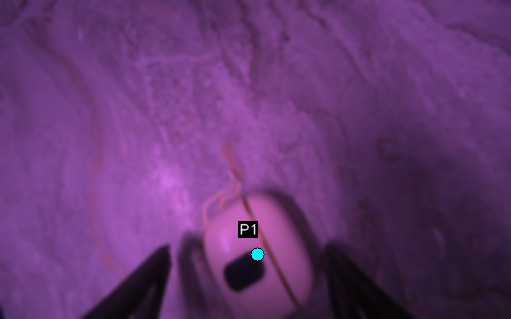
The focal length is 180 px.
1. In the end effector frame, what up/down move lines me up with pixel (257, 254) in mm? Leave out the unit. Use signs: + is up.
12
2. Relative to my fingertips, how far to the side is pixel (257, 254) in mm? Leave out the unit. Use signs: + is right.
6
